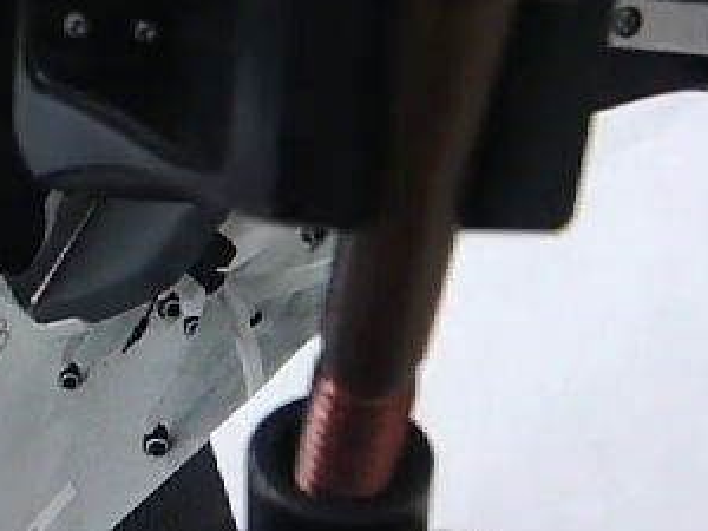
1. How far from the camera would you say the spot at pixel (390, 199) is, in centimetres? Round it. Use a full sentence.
The spot at pixel (390, 199) has a depth from the camera of 8 centimeters.
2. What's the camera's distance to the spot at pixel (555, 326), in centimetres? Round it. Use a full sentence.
The spot at pixel (555, 326) has a depth from the camera of 62 centimeters.
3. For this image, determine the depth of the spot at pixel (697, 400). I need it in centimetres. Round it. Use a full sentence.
The estimated depth of the spot at pixel (697, 400) from the camera is 51 centimeters.
